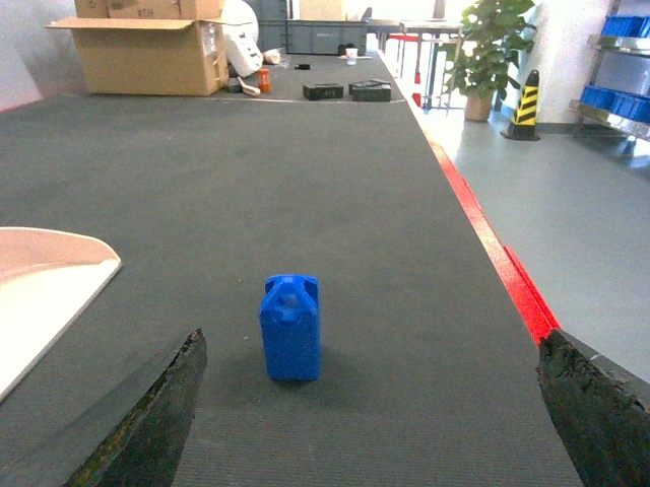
<question>Estimate the camera's range to pixel 261,144. Report lengths in cm. Leave out the unit.</question>
<answer>98.1</answer>
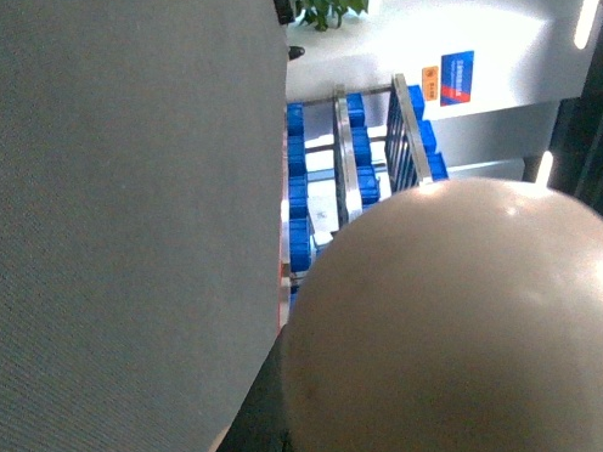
<question>Estimate the camera's range to pixel 258,241. Report lengths in cm. Leave out the unit.</question>
<answer>70.4</answer>
